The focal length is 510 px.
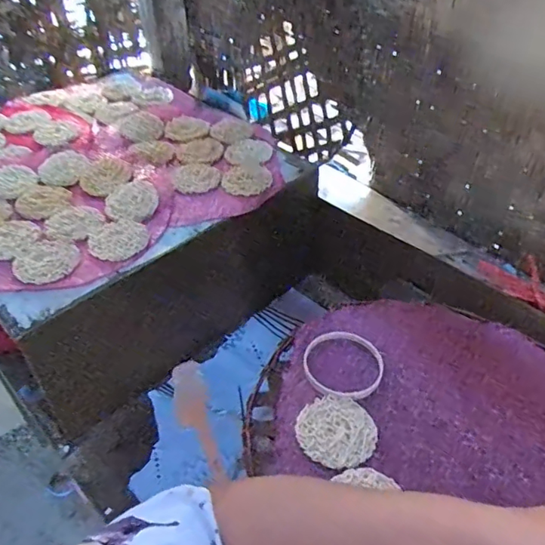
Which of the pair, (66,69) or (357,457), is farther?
(66,69)

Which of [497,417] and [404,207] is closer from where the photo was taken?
[497,417]

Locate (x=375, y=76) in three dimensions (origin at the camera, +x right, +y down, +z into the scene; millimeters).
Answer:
(186, -353, 919)

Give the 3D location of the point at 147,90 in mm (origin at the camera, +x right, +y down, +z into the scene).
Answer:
(-251, -366, 1026)

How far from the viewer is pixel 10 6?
1.06 metres

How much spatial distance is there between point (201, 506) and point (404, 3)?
2.600 ft

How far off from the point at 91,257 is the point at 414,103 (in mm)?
602

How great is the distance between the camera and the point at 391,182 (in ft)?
3.40

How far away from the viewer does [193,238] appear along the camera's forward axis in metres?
0.74

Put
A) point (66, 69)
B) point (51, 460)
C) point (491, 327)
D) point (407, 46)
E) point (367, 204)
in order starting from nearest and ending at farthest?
point (491, 327), point (407, 46), point (367, 204), point (66, 69), point (51, 460)

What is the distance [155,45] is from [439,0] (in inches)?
31.17

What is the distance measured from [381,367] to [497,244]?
464mm

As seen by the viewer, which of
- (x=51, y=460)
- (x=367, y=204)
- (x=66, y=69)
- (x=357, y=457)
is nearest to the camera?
(x=357, y=457)

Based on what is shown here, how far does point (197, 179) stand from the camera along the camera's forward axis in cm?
81.5

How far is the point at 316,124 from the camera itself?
1007 mm

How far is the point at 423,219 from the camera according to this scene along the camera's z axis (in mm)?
996

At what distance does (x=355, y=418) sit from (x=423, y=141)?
1.926 feet

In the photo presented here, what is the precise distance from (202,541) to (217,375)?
1.716 ft

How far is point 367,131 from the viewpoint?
103.2cm

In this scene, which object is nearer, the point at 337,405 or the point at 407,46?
the point at 337,405

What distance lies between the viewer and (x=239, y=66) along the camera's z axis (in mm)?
1244

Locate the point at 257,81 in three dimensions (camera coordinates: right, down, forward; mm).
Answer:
(-33, -424, 1130)

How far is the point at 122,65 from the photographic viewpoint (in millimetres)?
1298
